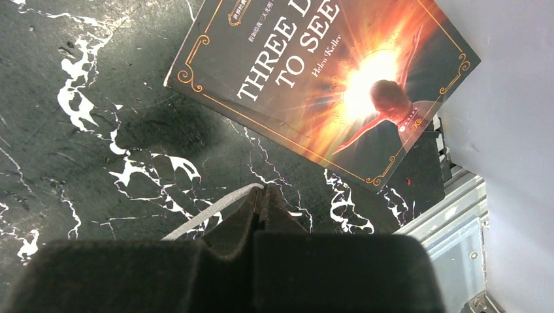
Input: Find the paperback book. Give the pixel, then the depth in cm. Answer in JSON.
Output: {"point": [313, 85], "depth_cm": 20.6}
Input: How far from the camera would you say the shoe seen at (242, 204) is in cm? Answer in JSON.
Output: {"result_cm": null}
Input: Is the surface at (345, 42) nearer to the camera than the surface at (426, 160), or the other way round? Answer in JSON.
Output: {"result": "surface at (345, 42)"}
